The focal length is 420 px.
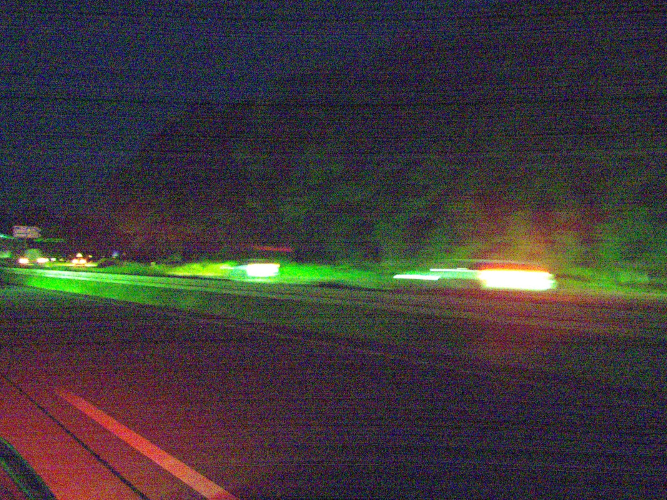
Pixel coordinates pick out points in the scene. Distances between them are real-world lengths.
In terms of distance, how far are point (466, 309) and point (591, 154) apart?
16.7 metres

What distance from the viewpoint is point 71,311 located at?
35.7 ft

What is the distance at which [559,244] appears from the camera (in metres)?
24.6

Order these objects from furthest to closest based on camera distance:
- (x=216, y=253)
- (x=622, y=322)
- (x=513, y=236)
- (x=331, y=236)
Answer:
1. (x=216, y=253)
2. (x=331, y=236)
3. (x=513, y=236)
4. (x=622, y=322)

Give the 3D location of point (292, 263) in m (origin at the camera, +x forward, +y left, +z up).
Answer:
(35.99, 3.50, -1.13)

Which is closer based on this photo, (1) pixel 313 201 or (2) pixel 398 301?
(2) pixel 398 301

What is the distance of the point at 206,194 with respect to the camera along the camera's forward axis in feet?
143

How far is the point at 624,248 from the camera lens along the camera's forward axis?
844 inches

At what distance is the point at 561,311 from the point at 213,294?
8095mm

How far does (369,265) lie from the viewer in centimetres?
3161

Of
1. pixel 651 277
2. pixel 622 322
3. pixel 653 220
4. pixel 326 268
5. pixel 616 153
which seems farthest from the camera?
pixel 326 268

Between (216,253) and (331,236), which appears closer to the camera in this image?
(331,236)

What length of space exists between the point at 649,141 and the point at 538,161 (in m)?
7.75

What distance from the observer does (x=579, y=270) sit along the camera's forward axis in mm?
12957

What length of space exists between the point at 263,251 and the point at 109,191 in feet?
96.5

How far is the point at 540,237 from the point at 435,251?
21.5ft

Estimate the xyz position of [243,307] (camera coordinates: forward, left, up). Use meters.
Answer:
(9.81, 2.13, -1.31)

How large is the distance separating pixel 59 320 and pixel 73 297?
5.85m

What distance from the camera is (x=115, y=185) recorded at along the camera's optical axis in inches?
2245

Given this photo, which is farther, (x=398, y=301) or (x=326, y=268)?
(x=326, y=268)

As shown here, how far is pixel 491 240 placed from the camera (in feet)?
93.3

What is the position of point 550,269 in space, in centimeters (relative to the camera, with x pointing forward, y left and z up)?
(1315, -691, -60)

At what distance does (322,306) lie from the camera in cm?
855
